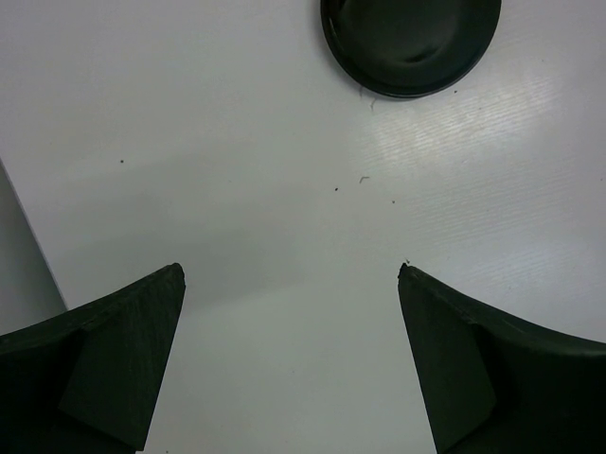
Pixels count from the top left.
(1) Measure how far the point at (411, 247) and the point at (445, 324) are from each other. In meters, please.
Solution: 0.273 m.
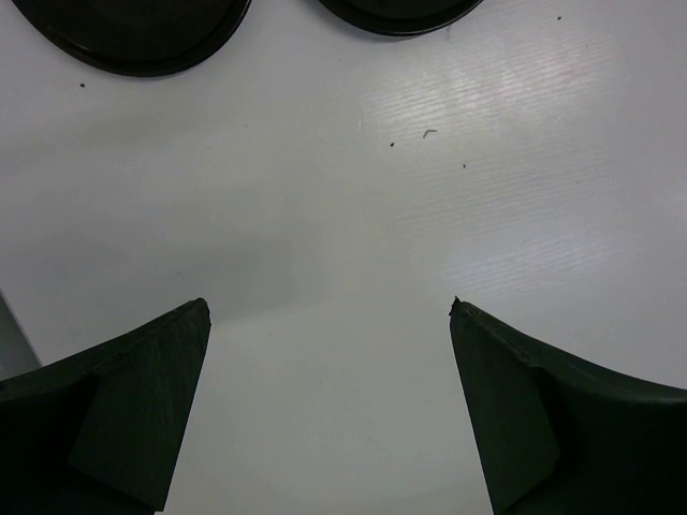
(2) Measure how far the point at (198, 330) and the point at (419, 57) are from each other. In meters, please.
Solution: 0.235 m.
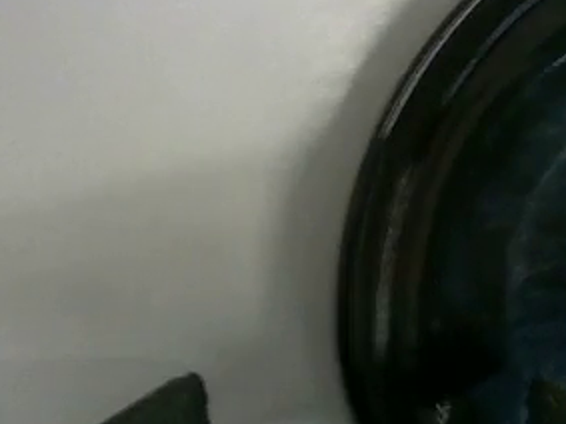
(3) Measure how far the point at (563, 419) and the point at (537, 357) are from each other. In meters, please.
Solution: 0.031 m.
